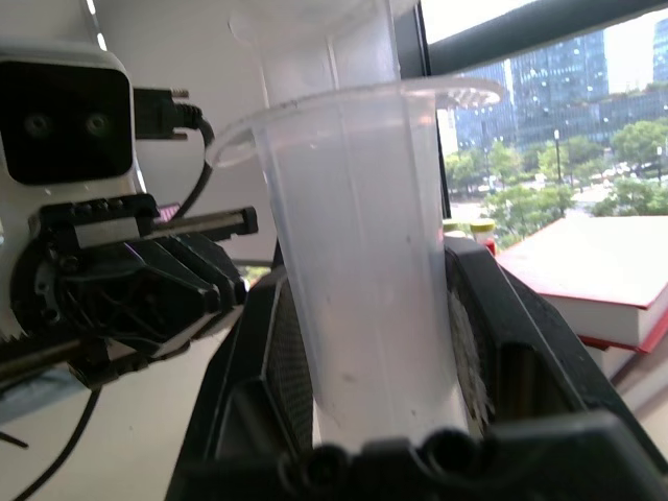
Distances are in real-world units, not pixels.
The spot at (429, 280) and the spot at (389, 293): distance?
Roughly 0.8 cm.
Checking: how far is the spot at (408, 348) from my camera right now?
Roughly 8.0 cm.
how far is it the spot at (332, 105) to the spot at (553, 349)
Roughly 5.1 cm.
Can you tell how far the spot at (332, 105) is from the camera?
Roughly 6.7 cm.
